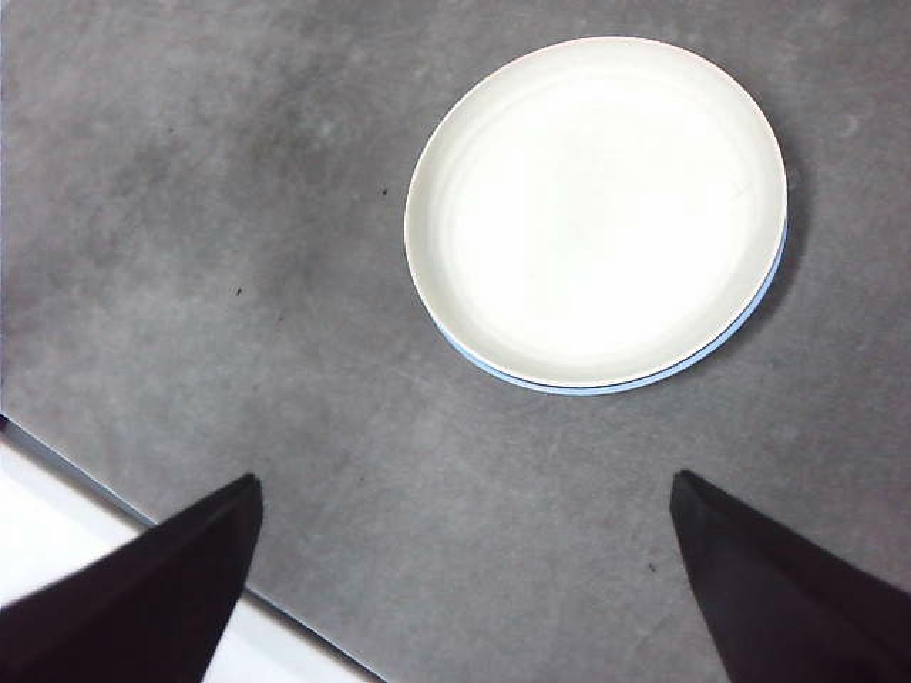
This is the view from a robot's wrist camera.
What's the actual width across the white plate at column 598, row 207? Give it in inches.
about 8.3 inches

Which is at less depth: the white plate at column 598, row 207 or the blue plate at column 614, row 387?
the blue plate

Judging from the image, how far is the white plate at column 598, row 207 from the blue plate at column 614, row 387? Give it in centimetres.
about 11.8 centimetres

